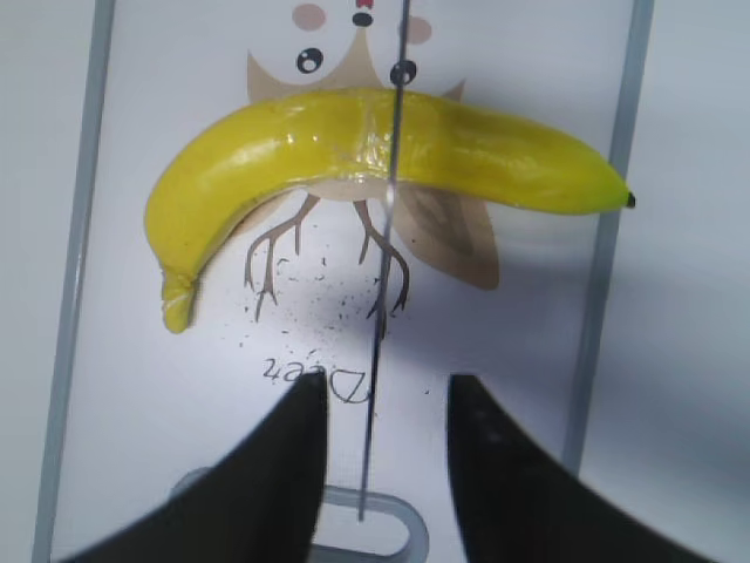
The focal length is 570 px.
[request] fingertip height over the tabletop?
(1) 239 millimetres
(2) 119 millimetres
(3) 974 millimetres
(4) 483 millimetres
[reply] (2) 119 millimetres
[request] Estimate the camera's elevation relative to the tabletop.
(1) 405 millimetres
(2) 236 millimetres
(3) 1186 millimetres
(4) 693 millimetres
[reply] (2) 236 millimetres
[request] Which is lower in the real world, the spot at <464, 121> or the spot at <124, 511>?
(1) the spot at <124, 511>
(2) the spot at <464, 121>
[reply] (1) the spot at <124, 511>
